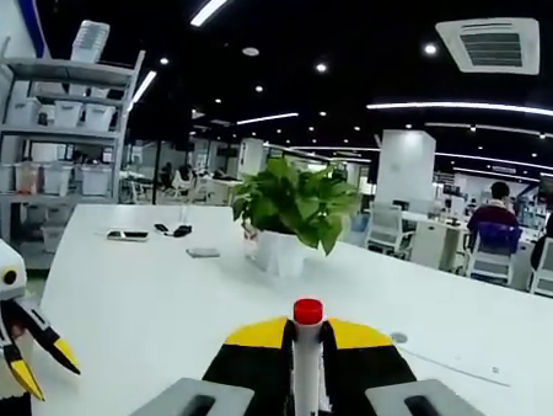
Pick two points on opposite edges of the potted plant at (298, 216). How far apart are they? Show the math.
Real span ~ 29.3 cm
Opposite edges: (261, 171), (329, 253)
Apparent span = sqrt((329 - 261)**2 + (253 - 171)**2) = 107 px
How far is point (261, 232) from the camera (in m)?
0.72
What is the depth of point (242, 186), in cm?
73.1
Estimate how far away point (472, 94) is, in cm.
297.1
